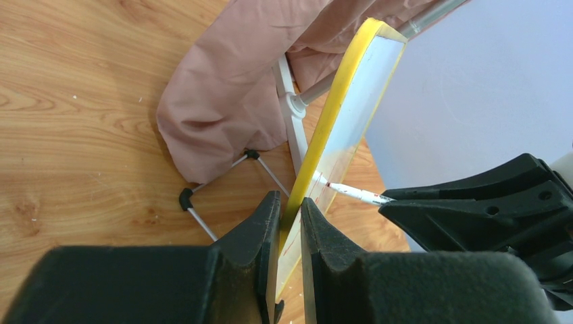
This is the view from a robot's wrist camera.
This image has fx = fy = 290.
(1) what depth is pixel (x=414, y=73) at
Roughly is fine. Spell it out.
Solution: Eighty-six centimetres.
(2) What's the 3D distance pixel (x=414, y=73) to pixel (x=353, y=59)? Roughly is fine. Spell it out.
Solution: Eighty-six centimetres.
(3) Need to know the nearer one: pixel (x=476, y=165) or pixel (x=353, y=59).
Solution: Pixel (x=353, y=59).
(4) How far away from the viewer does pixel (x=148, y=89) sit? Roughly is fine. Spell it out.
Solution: Thirty-three centimetres.
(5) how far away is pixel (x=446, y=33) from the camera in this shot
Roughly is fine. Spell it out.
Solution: Eighty-one centimetres.
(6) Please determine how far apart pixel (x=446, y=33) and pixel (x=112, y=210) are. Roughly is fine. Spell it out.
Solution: Ninety-one centimetres.
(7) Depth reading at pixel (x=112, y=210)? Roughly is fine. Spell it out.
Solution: Twenty-five centimetres.
